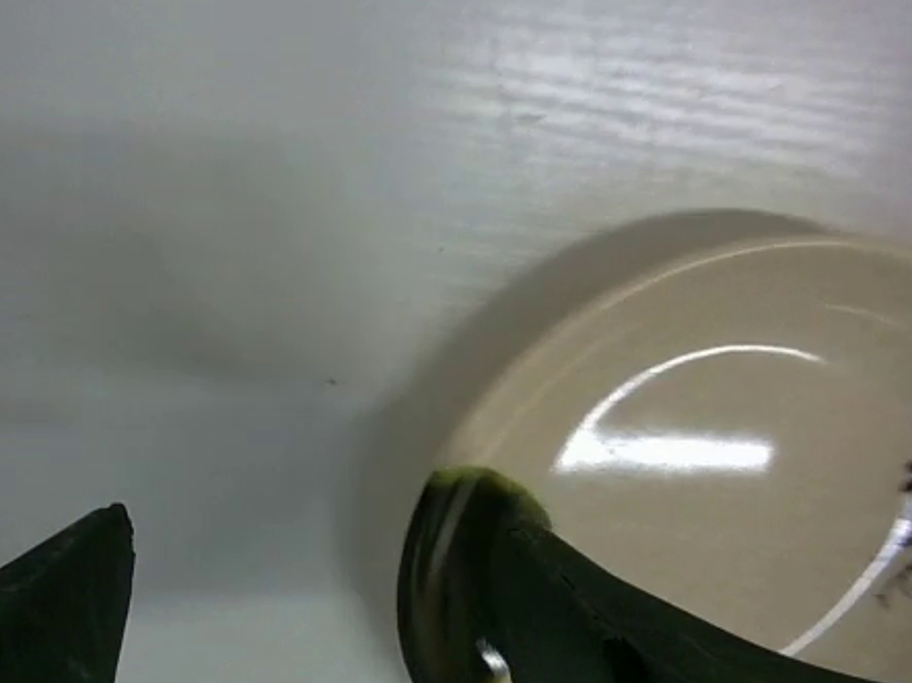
Input: How far ahead of your fingertips is the cream plate at pixel (760, 430), counting only the way the gripper faces?
A: 9 millimeters
B: 14 millimeters
C: 34 millimeters
D: 22 millimeters
Output: C
Input: From the wrist camera view, is the cream plate at pixel (760, 430) on the gripper's left side?
A: No
B: Yes
Output: A
